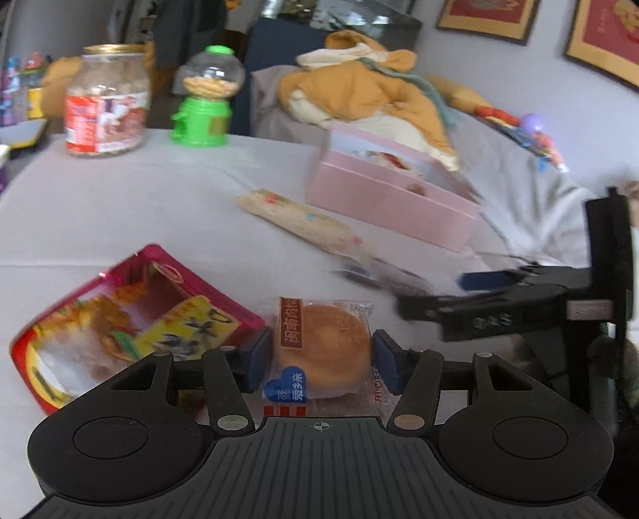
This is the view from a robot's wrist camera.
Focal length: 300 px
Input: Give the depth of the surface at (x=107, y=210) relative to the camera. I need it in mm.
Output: 210
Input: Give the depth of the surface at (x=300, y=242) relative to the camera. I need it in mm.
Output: 260
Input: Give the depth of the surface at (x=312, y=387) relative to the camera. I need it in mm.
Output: 121
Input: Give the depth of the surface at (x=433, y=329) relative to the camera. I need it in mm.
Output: 220
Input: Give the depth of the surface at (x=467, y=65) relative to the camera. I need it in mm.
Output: 1212
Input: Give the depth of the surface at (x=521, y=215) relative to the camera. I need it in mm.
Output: 833
